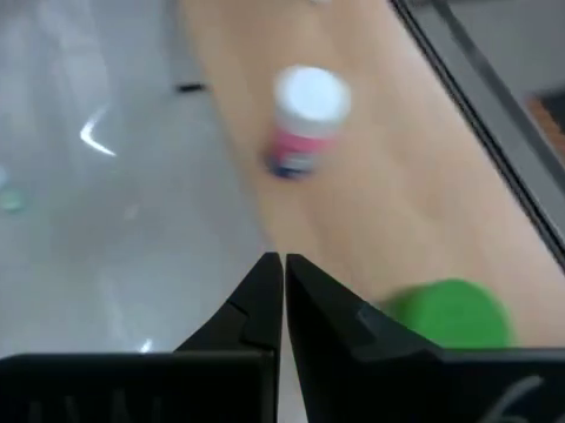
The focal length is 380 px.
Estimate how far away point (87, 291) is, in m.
0.37
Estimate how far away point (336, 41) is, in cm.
33.1
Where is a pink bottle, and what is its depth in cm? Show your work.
Pixel: (312, 95)
Edges: (275, 119), (340, 126)
Size in the image = sqrt((340 - 275)**2 + (126 - 119)**2) = 65 px
Actual size ~ 3.7 cm
Depth = focal length * actual size / size in the image = 380 * 3.7 / 65 = 21.6 cm
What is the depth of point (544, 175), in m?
1.53
